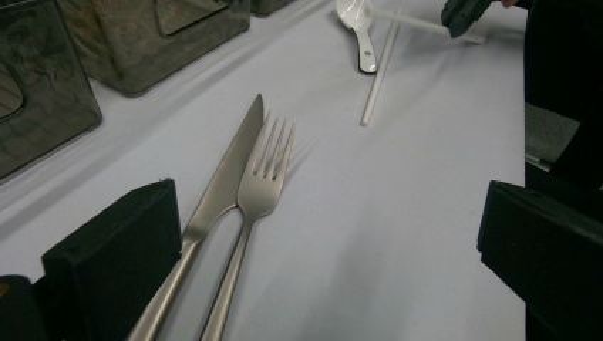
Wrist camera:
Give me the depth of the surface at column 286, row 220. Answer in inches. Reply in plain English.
That's 7 inches.
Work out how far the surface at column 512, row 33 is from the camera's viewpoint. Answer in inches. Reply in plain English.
15 inches or so.
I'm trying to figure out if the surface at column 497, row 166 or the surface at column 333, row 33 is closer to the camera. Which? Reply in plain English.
Pretty sure it's the surface at column 497, row 166.
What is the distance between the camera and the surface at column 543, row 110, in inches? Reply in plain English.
About 47 inches from the camera.
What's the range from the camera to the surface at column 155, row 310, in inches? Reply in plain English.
It's 5 inches away.
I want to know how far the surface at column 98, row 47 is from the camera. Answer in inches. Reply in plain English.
Approximately 8 inches.
